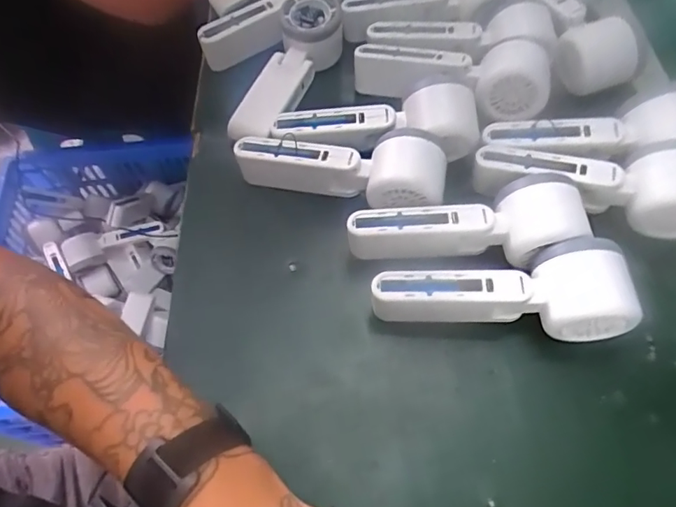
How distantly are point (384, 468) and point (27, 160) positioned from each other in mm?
793

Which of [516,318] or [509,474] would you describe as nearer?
[509,474]

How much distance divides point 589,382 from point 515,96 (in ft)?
0.736

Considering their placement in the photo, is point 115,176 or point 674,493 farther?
point 115,176

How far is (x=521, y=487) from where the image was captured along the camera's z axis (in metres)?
0.324

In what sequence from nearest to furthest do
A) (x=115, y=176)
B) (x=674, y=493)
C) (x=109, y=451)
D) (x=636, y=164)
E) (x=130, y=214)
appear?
(x=109, y=451) → (x=674, y=493) → (x=636, y=164) → (x=130, y=214) → (x=115, y=176)

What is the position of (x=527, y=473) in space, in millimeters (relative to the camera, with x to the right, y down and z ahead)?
(117, 136, 327)

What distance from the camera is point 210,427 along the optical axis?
0.277 meters

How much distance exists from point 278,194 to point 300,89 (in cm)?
9.6

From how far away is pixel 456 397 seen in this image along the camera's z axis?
34.4 cm

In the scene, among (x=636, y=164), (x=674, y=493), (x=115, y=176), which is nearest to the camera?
(x=674, y=493)

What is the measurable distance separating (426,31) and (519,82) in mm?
97

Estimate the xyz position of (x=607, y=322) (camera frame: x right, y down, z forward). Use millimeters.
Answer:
(171, 44, 335)

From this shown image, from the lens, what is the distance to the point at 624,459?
332 mm

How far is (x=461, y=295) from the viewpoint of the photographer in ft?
1.106

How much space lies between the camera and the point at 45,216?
0.812 m

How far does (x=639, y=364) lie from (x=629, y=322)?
42mm

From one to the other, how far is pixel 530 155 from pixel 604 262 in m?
0.105

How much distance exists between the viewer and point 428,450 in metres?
0.331

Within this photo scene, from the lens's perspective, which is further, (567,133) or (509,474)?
(567,133)

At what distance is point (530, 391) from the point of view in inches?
13.69

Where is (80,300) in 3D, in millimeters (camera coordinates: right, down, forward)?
(-165, 30, 320)

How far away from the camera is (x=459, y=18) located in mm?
457
